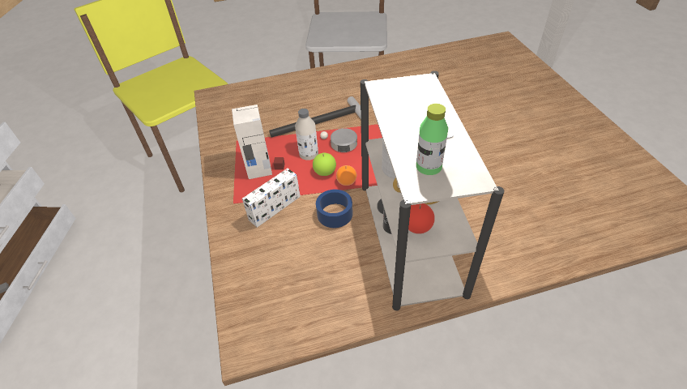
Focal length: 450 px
### Depth reading at the can @ [343, 140]? Reply in plain English.
Roughly 1.39 meters.

### From the camera, how far is the box @ [252, 141]? Reply in plain English.
Close to 1.25 meters.

### Report the depth value at the bottle @ [306, 135]. Reply in plain English.
About 1.32 meters from the camera.

### Estimate how far from the lens the surface at [347, 147] is. Reply in plain English.
Around 1.39 meters.

